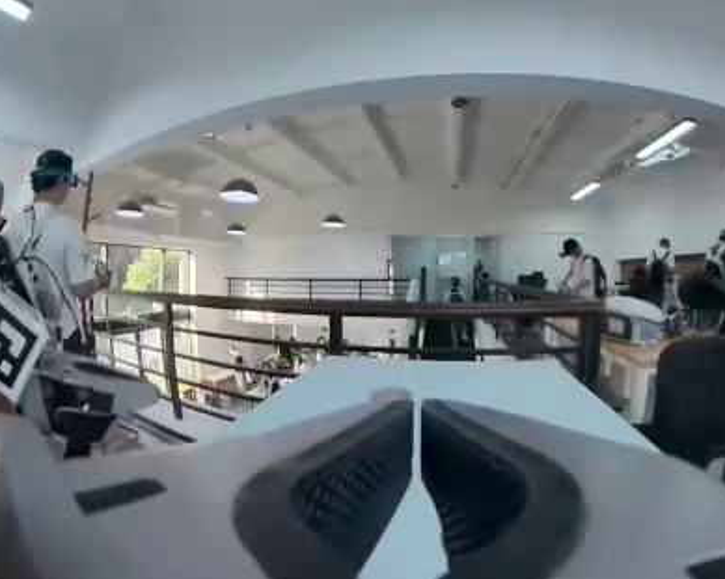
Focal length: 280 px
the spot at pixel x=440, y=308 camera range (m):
1.2
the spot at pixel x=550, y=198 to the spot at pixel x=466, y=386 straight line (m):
5.9
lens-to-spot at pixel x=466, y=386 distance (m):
0.9
